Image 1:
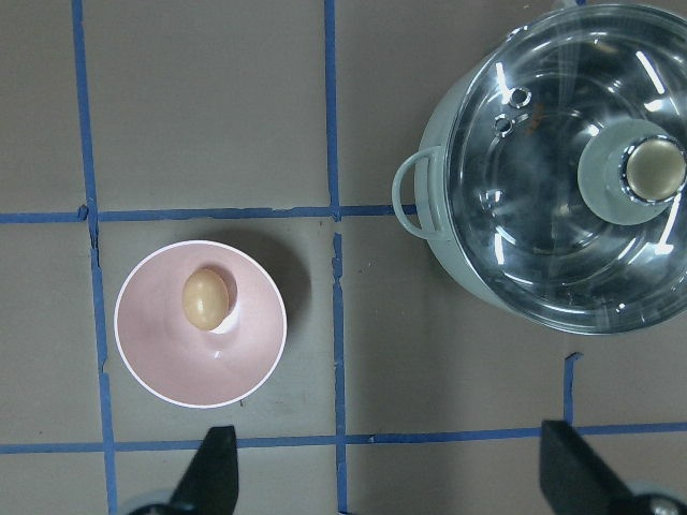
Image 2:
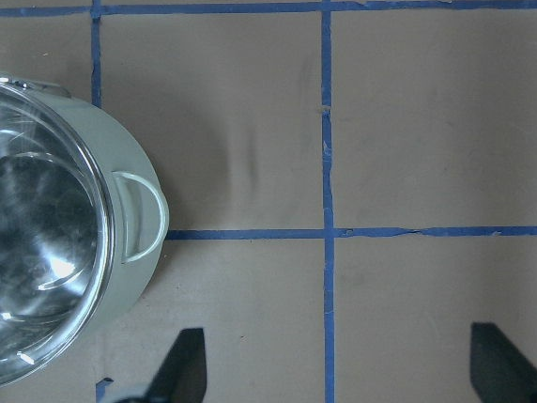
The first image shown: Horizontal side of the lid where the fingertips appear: left
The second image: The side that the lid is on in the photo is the left.
